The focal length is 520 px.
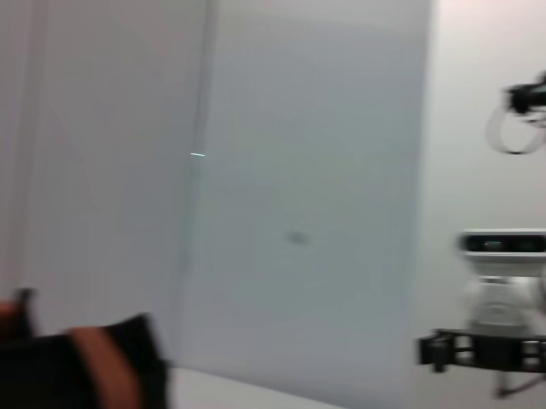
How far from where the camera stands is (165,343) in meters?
0.938

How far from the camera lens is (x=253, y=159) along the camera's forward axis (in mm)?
947

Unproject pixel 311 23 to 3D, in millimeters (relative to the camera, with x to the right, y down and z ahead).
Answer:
(81, -333, 948)

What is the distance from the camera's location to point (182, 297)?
3.121 ft

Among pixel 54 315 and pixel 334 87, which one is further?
pixel 334 87

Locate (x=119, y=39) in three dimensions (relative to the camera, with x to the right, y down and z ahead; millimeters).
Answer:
(-209, -237, 742)

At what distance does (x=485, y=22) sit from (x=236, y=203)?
56.8cm

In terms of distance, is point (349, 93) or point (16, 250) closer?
point (16, 250)

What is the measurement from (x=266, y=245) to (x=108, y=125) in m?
0.346

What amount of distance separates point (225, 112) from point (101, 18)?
31.4 cm

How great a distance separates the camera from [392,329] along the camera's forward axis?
2.818ft

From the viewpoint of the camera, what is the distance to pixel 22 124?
1.915ft

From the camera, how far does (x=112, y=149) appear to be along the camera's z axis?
74.2cm

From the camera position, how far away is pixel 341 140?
0.912 m

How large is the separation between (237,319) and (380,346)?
248 mm

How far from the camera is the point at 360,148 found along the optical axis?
0.903m

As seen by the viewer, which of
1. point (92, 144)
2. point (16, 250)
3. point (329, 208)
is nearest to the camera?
point (16, 250)

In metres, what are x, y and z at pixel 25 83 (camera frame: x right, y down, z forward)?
(-0.269, -0.137, 0.583)

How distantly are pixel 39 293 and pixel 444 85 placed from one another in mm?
765

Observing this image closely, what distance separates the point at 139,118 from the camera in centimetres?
80.4

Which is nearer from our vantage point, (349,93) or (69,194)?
(69,194)

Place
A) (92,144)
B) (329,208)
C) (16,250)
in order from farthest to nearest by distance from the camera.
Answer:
(329,208) → (92,144) → (16,250)

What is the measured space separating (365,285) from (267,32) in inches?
19.42
